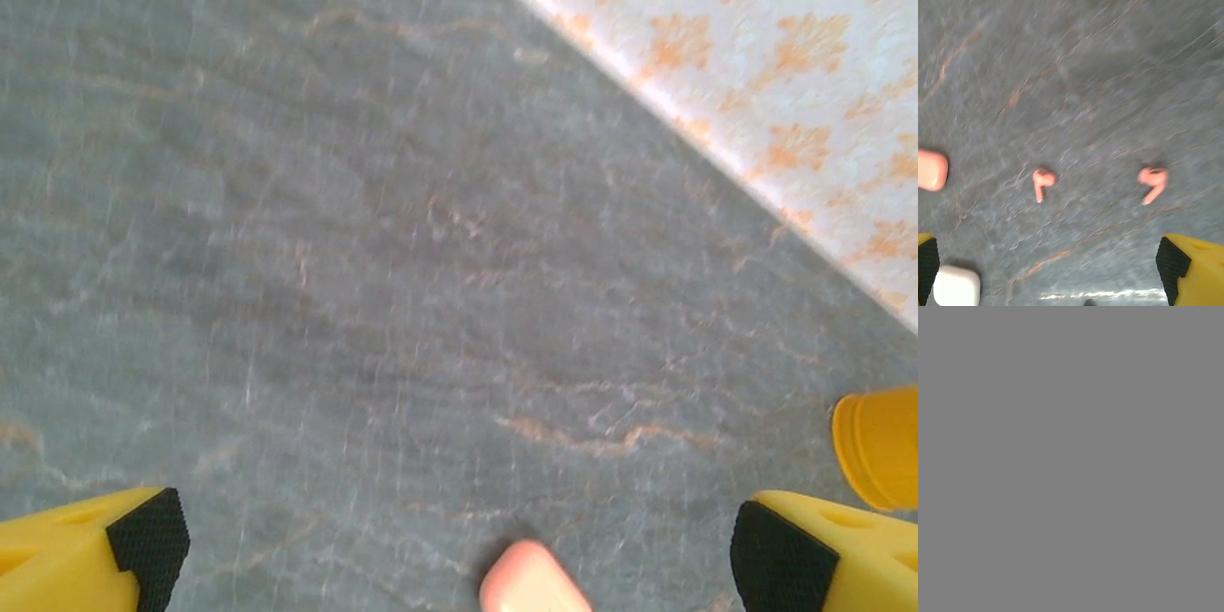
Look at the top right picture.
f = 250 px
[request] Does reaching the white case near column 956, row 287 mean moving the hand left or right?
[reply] It's left for the white case near column 956, row 287.
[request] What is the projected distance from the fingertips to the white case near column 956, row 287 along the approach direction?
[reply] Around 11.0 cm to go.
